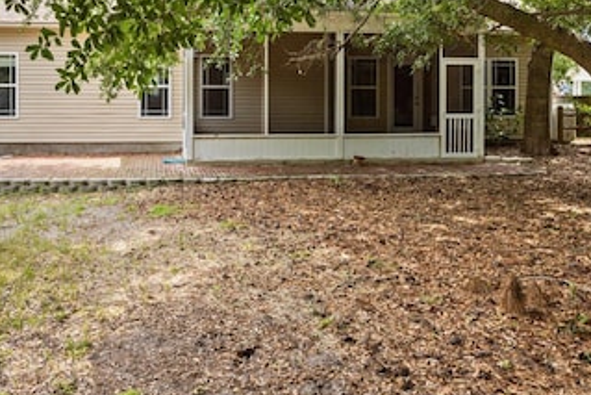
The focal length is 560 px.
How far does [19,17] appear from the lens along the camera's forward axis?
11062mm

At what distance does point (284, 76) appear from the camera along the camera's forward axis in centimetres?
1264

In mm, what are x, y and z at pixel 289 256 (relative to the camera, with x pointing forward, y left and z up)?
(5399, 80, -536)

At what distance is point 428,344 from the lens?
3.56m

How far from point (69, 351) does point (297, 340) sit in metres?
1.42

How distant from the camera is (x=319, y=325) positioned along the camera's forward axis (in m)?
3.83

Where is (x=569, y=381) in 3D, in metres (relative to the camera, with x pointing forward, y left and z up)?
(3.17, -1.35, -0.89)

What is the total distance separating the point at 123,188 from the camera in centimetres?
882

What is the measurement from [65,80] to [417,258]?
3.70m

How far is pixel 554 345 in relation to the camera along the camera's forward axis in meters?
3.57

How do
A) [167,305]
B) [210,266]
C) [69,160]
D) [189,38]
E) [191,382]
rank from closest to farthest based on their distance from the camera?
[189,38], [191,382], [167,305], [210,266], [69,160]

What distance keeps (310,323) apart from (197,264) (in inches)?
64.6

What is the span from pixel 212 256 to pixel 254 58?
5642mm

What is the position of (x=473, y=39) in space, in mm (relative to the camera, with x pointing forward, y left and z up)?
(10926, -3366, 3064)

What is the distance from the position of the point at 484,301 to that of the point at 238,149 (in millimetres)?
7310

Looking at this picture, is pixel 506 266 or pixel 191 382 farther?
pixel 506 266

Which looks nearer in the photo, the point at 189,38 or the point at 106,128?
the point at 189,38

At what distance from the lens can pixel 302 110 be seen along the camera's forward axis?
12950mm

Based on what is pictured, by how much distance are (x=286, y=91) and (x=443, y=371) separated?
400 inches

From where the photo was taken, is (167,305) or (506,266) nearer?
(167,305)

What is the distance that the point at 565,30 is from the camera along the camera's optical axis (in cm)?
528

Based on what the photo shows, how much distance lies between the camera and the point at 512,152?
534 inches

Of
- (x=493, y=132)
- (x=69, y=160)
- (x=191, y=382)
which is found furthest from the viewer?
(x=493, y=132)
